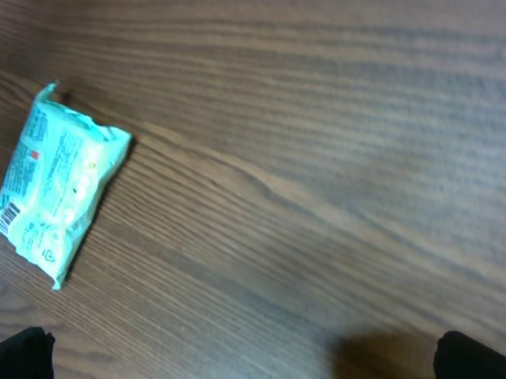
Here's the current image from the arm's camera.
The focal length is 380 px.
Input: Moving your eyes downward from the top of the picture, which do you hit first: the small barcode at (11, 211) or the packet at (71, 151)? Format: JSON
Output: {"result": "the packet"}
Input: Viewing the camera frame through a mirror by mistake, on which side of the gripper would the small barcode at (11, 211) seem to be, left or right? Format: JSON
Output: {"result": "right"}
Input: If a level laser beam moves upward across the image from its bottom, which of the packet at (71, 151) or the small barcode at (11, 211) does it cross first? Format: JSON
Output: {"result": "the small barcode"}
